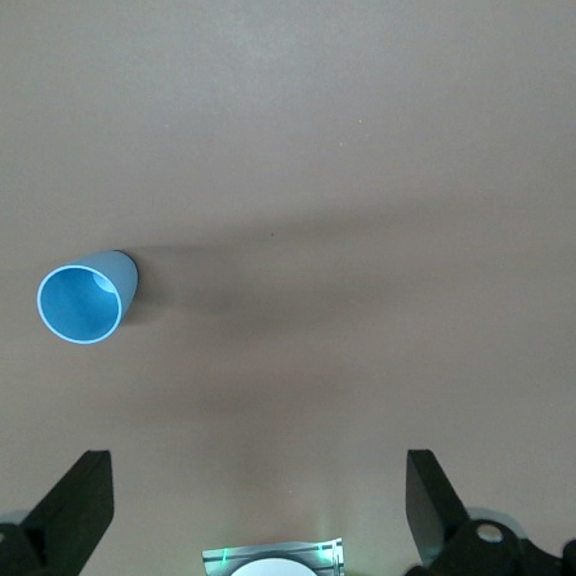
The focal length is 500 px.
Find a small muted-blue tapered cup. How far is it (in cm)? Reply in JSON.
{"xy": [84, 298], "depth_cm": 53.5}
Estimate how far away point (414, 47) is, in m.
0.504
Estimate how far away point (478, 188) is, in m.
0.550
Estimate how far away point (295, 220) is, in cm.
55.5
